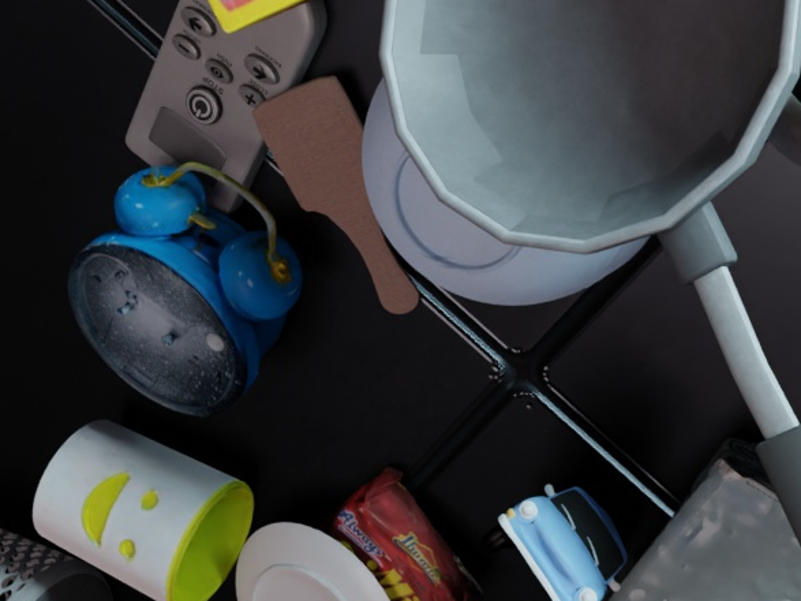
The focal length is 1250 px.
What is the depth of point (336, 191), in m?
0.65
